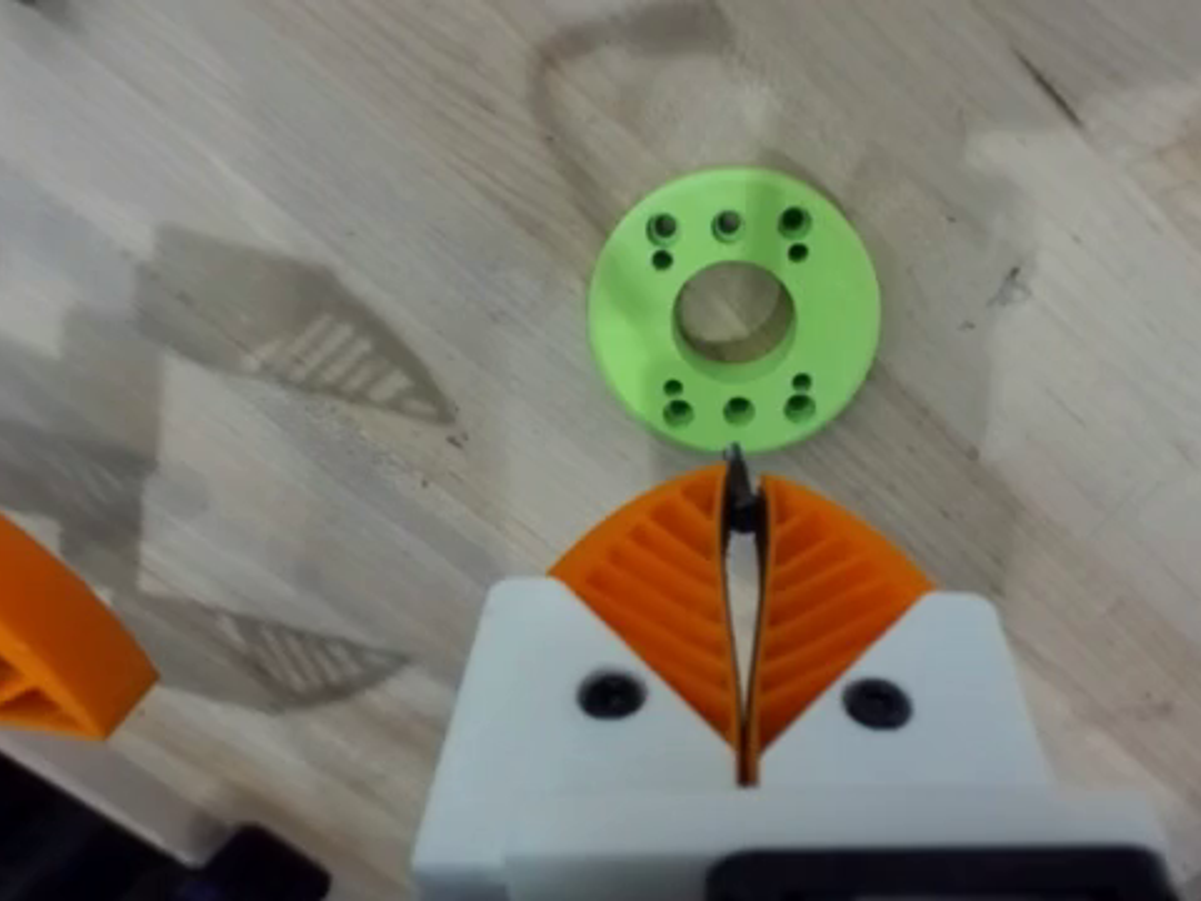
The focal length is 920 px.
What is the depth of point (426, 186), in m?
0.283
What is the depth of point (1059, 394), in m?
0.304
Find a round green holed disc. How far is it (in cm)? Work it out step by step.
Location: (741, 213)
Opposite edges: (589, 310), (879, 310)
Size in pixels = 879 - 589 = 290 px
Actual size: about 8.8 cm
Distance from the camera = focal length * actual size / size in pixels = 920 * 8.8 / 290 = 27.9 cm
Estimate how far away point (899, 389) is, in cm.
30.5
